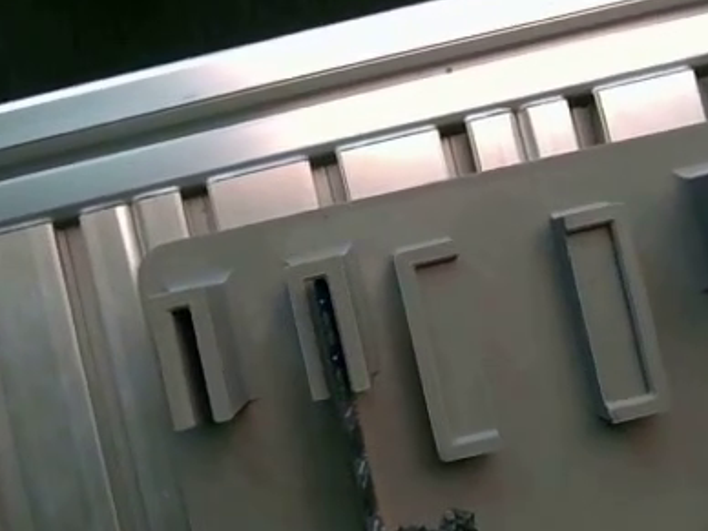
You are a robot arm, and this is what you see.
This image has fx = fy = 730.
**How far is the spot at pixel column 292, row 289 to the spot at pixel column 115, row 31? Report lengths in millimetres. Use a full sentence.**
Measured point to point, the spot at pixel column 292, row 289 and the spot at pixel column 115, row 31 are 915 mm apart.

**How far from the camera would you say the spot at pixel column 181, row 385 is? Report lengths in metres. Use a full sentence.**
The estimated depth of the spot at pixel column 181, row 385 from the camera is 0.186 m.

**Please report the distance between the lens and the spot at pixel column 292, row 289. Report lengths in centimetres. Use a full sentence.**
Seen from the camera, the spot at pixel column 292, row 289 lies at a depth of 18.7 cm.

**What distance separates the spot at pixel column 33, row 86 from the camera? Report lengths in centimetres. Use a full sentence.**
The spot at pixel column 33, row 86 sits 98.2 cm from the camera.

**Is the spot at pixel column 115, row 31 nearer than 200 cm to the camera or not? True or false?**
true

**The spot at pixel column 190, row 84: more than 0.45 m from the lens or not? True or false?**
false

